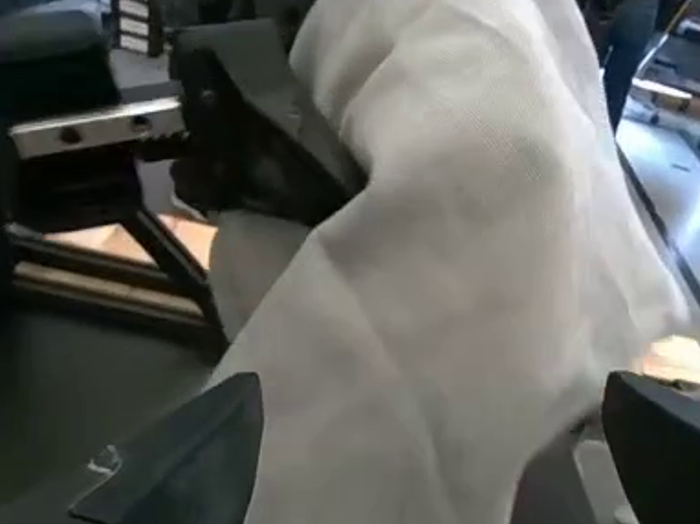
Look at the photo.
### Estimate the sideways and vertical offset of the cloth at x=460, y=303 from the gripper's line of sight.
right: 5 mm, up: 7 mm

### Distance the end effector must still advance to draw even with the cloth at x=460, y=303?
32 mm

